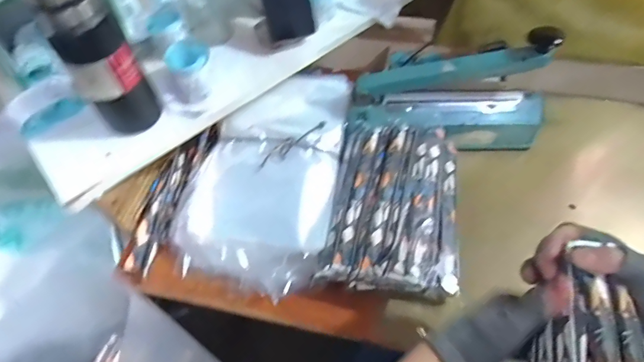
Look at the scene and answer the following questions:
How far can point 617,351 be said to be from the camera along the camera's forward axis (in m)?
0.304

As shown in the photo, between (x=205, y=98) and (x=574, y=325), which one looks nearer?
(x=574, y=325)

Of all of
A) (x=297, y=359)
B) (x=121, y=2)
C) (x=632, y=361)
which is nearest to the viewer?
(x=632, y=361)

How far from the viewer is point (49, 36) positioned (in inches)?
17.66

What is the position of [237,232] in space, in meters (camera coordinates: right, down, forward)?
(-0.115, 0.070, 0.549)

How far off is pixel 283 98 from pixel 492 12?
1.285 ft

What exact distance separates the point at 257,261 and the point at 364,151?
0.223 m

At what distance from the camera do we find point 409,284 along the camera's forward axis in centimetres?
48.0

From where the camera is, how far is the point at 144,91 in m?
0.546

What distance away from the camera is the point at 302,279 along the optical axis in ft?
1.794

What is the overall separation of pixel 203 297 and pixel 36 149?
0.317 m

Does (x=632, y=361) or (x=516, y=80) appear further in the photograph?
(x=516, y=80)

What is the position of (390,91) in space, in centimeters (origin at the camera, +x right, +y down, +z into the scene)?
(11.1, -14.5, 65.6)

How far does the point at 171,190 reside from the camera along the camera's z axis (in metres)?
0.616

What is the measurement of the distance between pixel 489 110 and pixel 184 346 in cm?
57.0

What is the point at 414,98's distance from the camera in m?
0.626

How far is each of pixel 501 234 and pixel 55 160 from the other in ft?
2.920

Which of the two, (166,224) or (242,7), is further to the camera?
(242,7)

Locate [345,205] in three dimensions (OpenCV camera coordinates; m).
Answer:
(0.033, 0.034, 0.553)

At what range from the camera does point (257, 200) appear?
0.564 metres

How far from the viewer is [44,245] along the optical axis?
74.3 centimetres

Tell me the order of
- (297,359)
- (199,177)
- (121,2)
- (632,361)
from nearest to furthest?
(632,361) → (199,177) → (121,2) → (297,359)

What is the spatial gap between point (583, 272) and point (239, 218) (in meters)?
0.399
